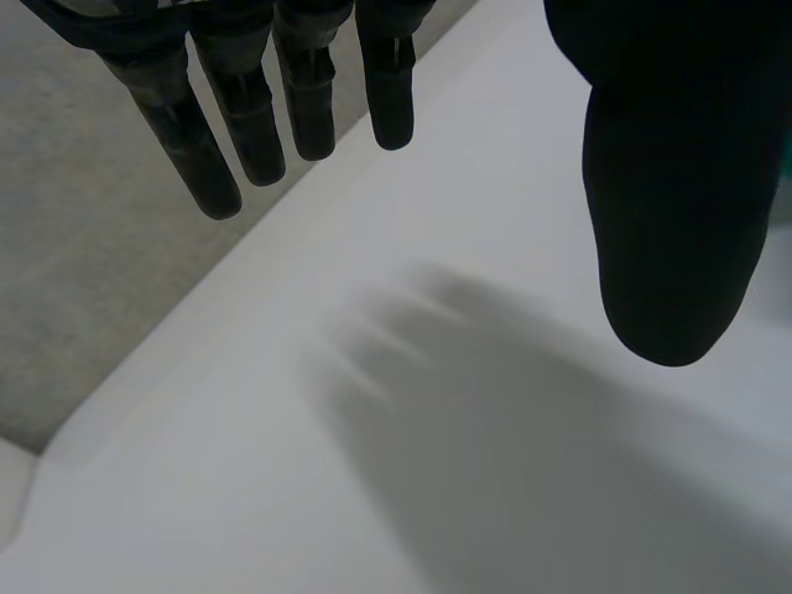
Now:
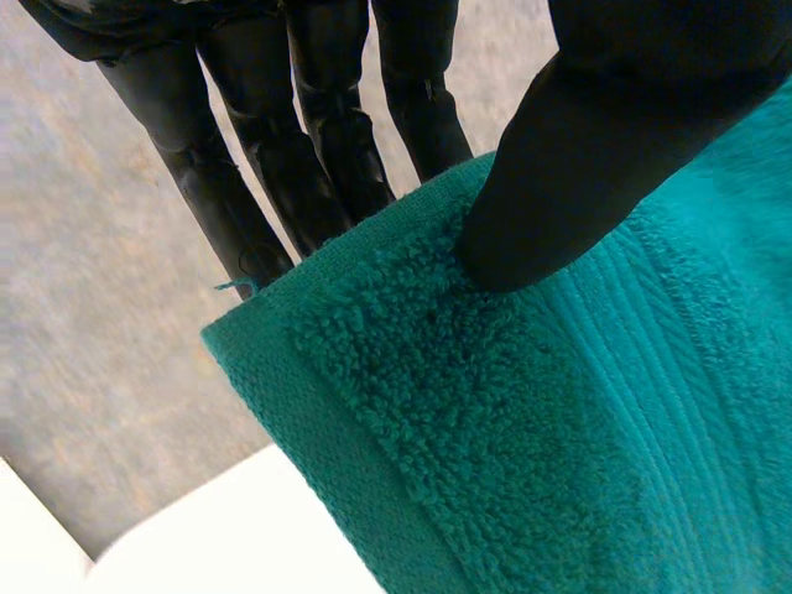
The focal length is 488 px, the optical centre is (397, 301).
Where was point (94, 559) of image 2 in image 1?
[40, 453]
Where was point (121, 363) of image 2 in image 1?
out of view
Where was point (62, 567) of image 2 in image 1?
out of view
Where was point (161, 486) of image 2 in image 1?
[92, 353]
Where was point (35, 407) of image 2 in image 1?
out of view
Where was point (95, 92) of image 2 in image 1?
out of view
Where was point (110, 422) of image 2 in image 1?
out of view
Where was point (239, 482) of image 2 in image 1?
[185, 313]
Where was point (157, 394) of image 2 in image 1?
[37, 236]
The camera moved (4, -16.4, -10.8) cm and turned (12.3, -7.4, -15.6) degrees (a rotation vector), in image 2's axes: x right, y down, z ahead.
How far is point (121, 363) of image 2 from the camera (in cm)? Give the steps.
In image 1: out of view, so can't triangulate
Depth: about 61.6 cm
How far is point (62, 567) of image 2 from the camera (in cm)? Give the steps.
In image 1: out of view, so can't triangulate
Depth: about 57.1 cm
